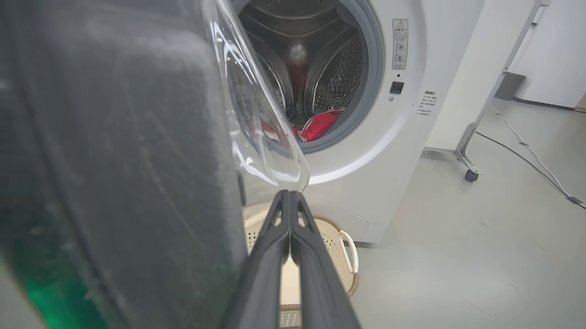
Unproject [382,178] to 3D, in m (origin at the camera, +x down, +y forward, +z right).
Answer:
(0.004, 0.509, 0.203)

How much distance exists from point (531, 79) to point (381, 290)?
334.8 cm

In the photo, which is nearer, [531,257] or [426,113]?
[426,113]

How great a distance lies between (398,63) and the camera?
15.23 inches

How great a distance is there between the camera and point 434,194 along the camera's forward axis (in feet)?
3.031

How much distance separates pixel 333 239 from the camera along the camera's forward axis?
0.542m

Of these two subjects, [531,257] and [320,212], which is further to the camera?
[531,257]

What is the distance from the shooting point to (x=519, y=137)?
5.084 ft

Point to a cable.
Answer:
[536, 155]

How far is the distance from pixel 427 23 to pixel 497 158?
1.355 metres

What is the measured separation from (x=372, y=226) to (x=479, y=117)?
87.5 cm

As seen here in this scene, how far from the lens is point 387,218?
58.6 centimetres

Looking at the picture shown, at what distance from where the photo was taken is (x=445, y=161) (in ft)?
3.839

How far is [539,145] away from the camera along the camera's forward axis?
1.474m

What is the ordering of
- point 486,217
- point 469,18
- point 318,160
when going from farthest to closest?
point 486,217 → point 318,160 → point 469,18

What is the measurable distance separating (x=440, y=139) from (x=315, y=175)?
0.906 m

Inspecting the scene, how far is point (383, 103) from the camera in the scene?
0.429 meters

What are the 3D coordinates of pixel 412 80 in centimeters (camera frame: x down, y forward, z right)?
(-17.6, 39.6, 21.4)
